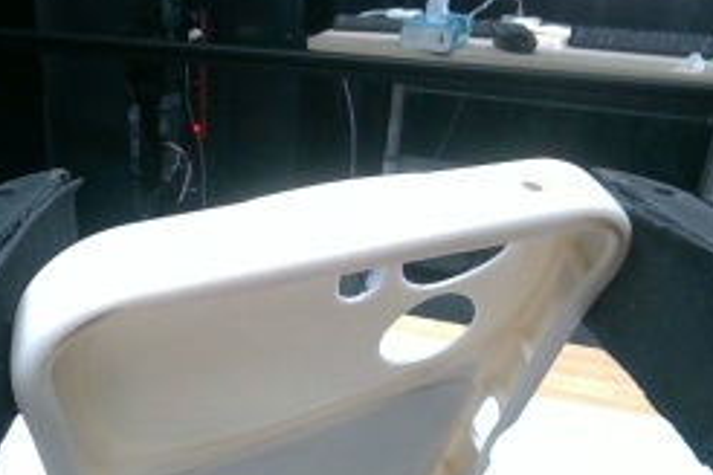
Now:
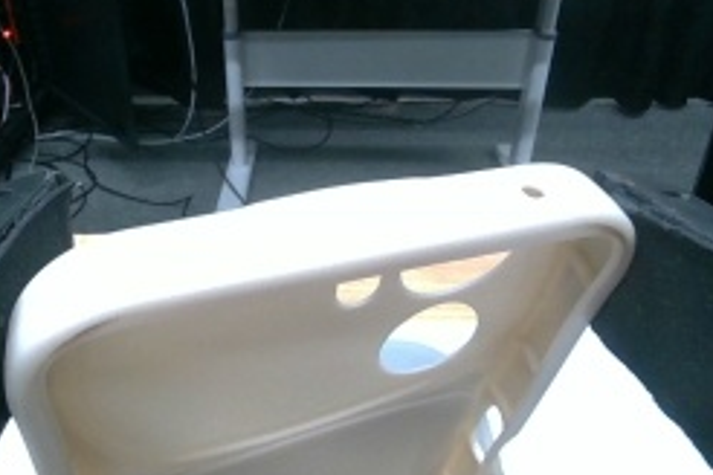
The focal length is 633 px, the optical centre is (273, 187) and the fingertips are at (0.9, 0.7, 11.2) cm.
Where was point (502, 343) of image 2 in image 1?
[500, 335]
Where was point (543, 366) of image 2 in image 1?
[537, 358]
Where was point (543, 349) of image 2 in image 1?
[537, 340]
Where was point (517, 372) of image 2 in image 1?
[513, 363]
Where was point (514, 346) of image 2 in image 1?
[512, 338]
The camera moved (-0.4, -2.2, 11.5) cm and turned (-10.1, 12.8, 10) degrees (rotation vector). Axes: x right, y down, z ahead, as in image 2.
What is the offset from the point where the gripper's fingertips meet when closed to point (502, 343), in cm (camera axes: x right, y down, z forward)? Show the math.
In image 1: (500, 335)
Lens distortion: small
With the camera's turn undone = (500, 335) rotated by (10.1, -12.8, -10) degrees = (358, 190)
Disparity in y = 190 - 343 = -153 px
Pixels from centre = 190 - 187 = 3 px
Depth = (focal length * move down - pixels from centre * move ahead) / disparity = (633 * (-2.2) - 3 * 11.5) / (-153) = (-1392.6 - 34.5) / (-153) = -1427.1 / (-153) = 9.3 cm
Right of the camera = (x - centre x) * depth / focal length = (502 - 273) * 9.3 / 633 = 3.4 cm
Down from the camera = (y - centre y) * depth / focal length = (343 - 187) * 9.3 / 633 = 2.3 cm
From the fingertips = (right, down, depth) - fingertips = (3.4, 2.3, 9.3) - (0.9, 0.7, 11.2) = (2.5, 1.6, -1.9) cm
Is that point where the fingertips would close? maybe
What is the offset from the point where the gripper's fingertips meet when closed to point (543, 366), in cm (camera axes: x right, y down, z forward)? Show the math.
In image 1: (537, 358)
Lens distortion: small
With the camera's turn undone = (537, 358) rotated by (10.1, -12.8, -10) degrees = (392, 204)
Disparity in y = 204 - 366 = -162 px
Pixels from centre = 204 - 187 = 17 px
Depth = (focal length * move down - pixels from centre * move ahead) / disparity = (633 * (-2.2) - 17 * 11.5) / (-162) = (-1392.6 - 195.5) / (-162) = -1588.1 / (-162) = 9.8 cm
Right of the camera = (x - centre x) * depth / focal length = (543 - 273) * 9.8 / 633 = 4.2 cm
Down from the camera = (y - centre y) * depth / focal length = (366 - 187) * 9.8 / 633 = 2.8 cm
From the fingertips = (right, down, depth) - fingertips = (4.2, 2.8, 9.8) - (0.9, 0.7, 11.2) = (3.3, 2.1, -1.4) cm
Is that point where the fingertips would close? maybe
